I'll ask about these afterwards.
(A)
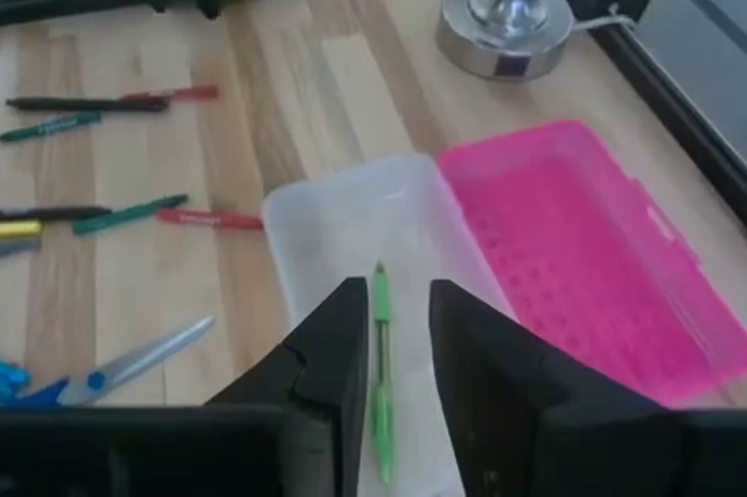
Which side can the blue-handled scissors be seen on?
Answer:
left
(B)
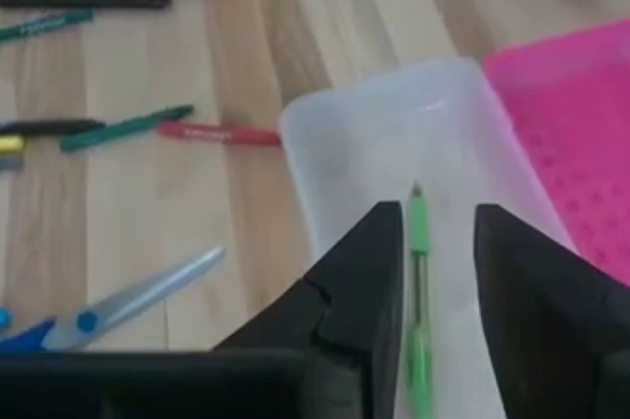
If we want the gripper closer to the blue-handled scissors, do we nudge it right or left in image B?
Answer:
left
